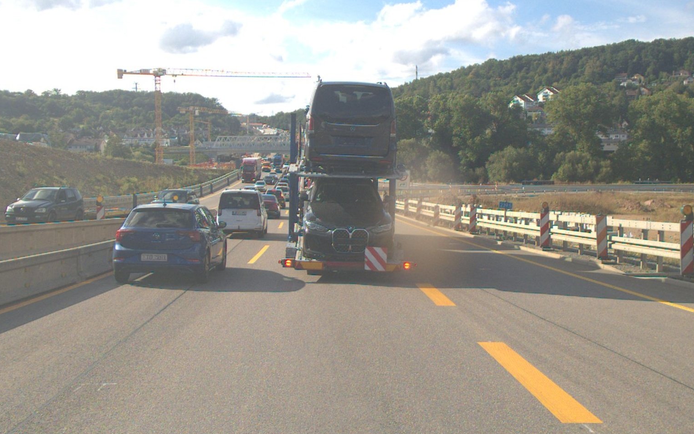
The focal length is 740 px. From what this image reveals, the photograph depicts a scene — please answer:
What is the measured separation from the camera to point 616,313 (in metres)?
10.8

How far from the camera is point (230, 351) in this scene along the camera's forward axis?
774 cm

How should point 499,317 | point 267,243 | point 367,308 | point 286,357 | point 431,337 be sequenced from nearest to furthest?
point 286,357, point 431,337, point 499,317, point 367,308, point 267,243

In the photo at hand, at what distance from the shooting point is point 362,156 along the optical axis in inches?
572

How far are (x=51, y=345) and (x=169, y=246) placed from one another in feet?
16.8

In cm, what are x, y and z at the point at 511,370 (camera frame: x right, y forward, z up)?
(153, 690, -137)

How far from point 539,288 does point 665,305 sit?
2482 mm

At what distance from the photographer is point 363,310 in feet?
34.7

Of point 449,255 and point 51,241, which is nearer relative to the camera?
point 51,241

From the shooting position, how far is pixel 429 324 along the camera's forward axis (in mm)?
9578

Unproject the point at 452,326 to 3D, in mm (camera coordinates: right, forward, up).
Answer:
(1322, 9308, -1318)

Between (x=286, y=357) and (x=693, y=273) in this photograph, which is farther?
(x=693, y=273)

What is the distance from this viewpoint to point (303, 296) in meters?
12.2

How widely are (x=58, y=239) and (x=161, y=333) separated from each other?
12.4 metres

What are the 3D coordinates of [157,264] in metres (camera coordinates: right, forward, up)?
(-3.30, 12.86, -0.79)

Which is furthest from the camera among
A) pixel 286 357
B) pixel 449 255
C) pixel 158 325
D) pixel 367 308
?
pixel 449 255

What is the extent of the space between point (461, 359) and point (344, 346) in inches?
50.4

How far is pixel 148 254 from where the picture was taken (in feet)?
42.1

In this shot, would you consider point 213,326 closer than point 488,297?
Yes

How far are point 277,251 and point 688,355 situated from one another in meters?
15.7

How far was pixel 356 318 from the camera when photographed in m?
9.96

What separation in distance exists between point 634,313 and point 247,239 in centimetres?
1891

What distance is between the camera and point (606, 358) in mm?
7493
